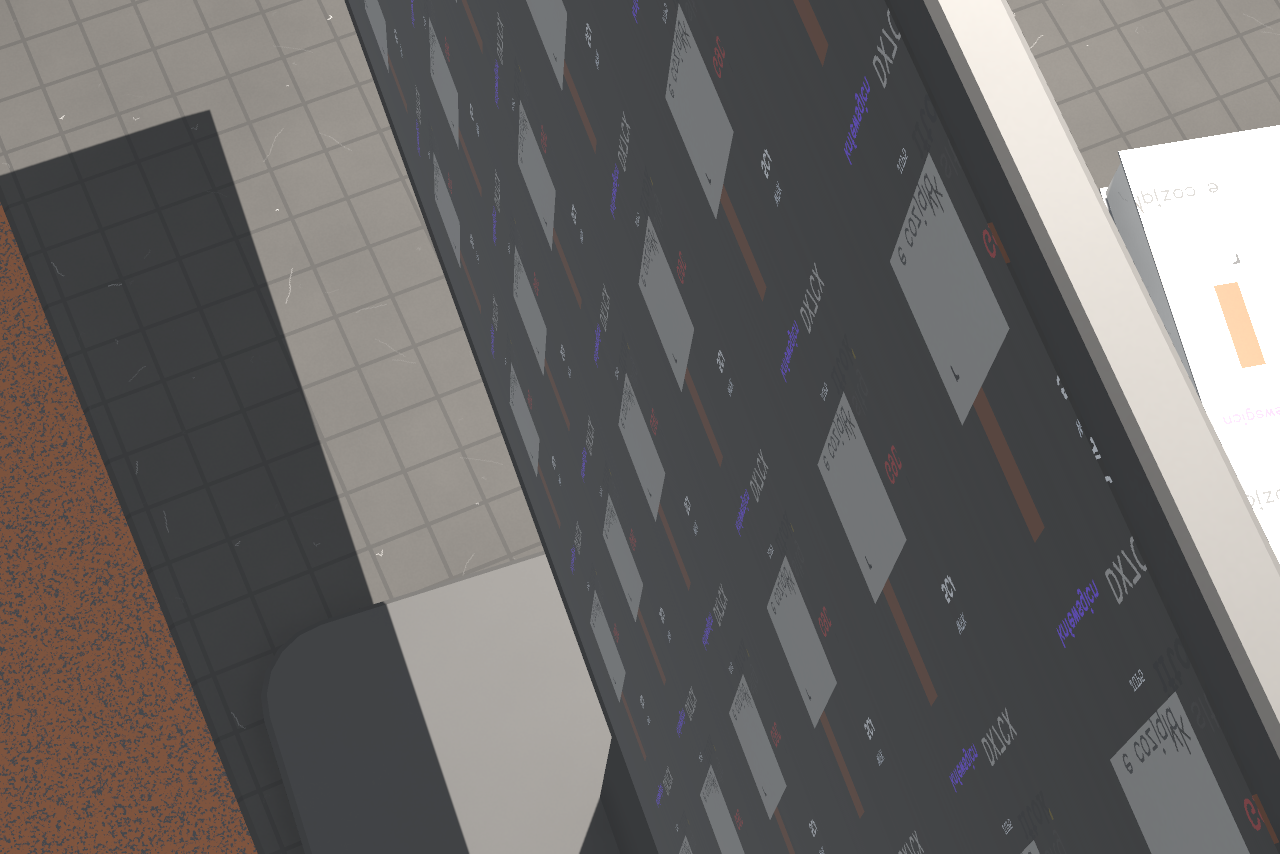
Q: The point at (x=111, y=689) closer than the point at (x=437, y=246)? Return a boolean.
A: false
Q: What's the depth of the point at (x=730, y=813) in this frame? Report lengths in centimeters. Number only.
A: 46.1
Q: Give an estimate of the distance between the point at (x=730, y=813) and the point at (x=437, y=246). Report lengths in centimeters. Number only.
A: 22.6
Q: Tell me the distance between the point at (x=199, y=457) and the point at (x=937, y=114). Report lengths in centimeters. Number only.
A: 56.2
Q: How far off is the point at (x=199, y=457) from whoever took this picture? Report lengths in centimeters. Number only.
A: 76.9
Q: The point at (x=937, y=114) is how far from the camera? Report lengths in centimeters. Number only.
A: 23.7
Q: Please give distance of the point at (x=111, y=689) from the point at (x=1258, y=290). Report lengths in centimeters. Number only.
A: 89.3
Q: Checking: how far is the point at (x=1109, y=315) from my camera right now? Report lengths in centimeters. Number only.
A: 21.9
